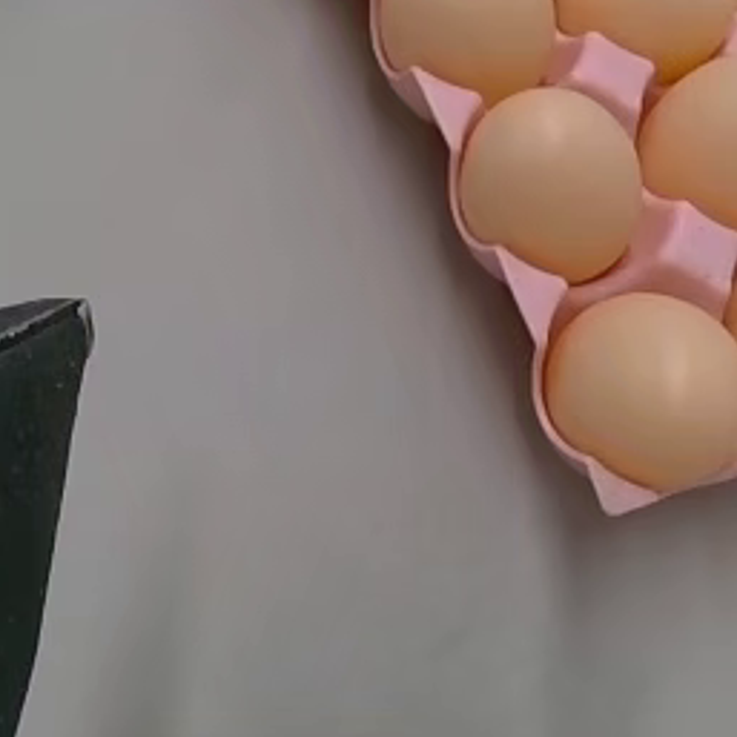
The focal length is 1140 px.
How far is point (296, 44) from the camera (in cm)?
28.9
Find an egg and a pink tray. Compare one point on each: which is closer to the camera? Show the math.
Egg: at (646, 385), depth: about 21.6 cm
Pink tray: at (683, 256), depth: about 24.0 cm
Comparison: 21.6 < 24.0
Closer to the camera: egg
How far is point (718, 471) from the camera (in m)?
0.22
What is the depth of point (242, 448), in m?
0.23
